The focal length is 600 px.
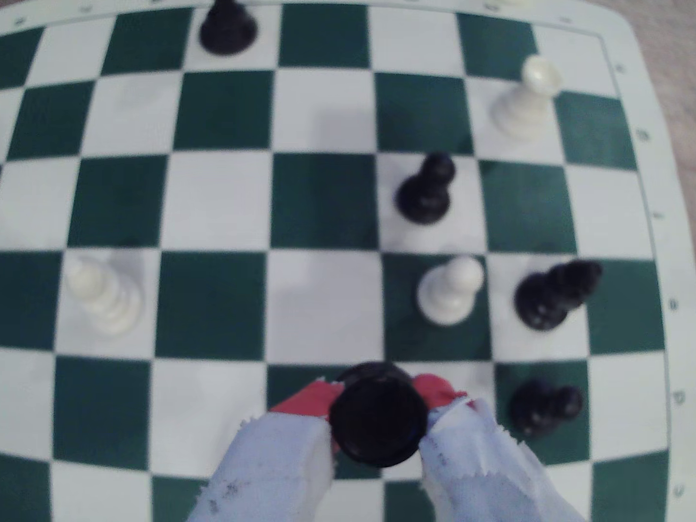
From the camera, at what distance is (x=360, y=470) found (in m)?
0.172

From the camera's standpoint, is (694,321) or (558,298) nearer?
(558,298)

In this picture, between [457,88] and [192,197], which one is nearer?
[192,197]

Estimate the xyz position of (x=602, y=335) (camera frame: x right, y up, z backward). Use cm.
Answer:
(9.0, -2.6, -19.2)

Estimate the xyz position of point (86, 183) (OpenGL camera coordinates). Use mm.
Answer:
(-94, 28, -195)

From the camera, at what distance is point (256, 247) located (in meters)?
0.192

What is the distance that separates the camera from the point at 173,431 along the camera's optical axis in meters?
0.171

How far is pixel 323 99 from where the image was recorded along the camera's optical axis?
21.2cm

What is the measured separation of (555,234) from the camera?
202mm

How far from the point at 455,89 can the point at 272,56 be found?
7.1cm

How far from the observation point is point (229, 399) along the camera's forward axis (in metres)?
0.176

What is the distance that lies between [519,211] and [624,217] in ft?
0.151

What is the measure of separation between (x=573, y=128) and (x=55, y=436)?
22.2cm

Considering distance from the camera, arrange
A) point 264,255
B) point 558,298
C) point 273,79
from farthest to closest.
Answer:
point 273,79 > point 264,255 > point 558,298

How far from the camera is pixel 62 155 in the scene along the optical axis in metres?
0.198

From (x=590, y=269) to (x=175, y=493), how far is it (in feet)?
0.458

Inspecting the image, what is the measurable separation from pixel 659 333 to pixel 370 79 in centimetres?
14.6

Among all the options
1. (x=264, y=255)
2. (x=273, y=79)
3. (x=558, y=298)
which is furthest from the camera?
(x=273, y=79)

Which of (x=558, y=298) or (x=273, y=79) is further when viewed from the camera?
(x=273, y=79)

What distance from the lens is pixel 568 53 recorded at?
23.1 centimetres

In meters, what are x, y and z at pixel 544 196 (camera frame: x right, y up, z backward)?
(0.071, 0.024, -0.207)

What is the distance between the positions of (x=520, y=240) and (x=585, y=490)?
0.091 meters

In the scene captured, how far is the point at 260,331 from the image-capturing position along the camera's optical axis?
0.601ft
